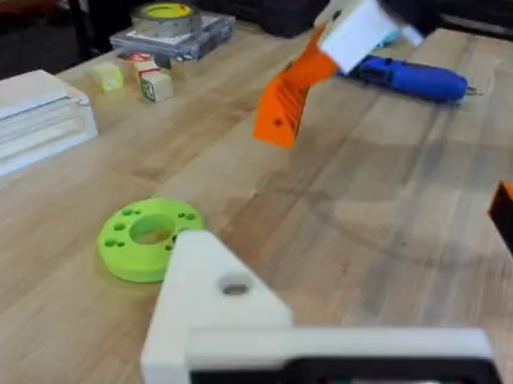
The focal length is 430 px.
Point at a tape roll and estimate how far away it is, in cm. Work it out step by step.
Location: (163, 18)
Endpoints: (132, 19), (201, 19)
Apparent size = 201 - 132 = 69 px
True size: about 10.9 cm
Depth = focal length * true size / apparent size = 430 * 10.9 / 69 = 67.9 cm
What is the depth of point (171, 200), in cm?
40.3
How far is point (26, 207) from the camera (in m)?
0.416
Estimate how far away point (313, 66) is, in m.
0.325
